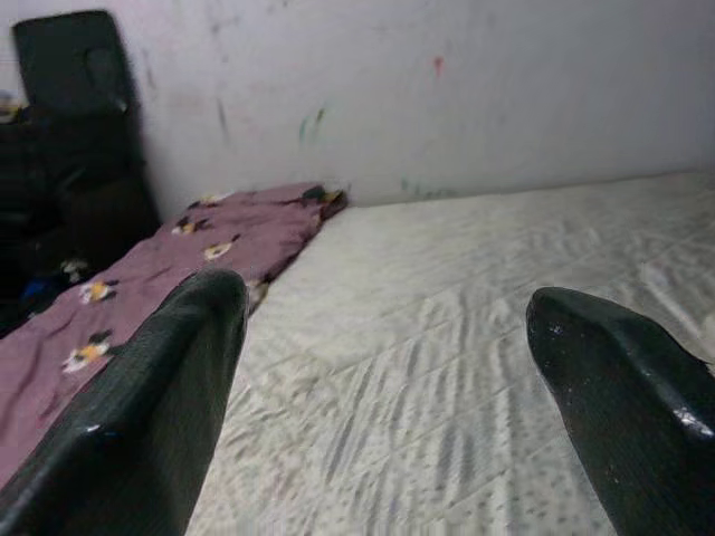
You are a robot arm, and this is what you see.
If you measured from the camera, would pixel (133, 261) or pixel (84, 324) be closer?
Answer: pixel (84, 324)
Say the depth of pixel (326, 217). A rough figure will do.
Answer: roughly 1417mm
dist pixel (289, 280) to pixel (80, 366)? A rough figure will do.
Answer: roughly 450mm
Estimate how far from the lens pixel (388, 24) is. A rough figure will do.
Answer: roughly 1255mm
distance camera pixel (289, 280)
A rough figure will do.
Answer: roughly 1075mm
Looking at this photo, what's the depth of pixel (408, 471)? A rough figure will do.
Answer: roughly 535mm
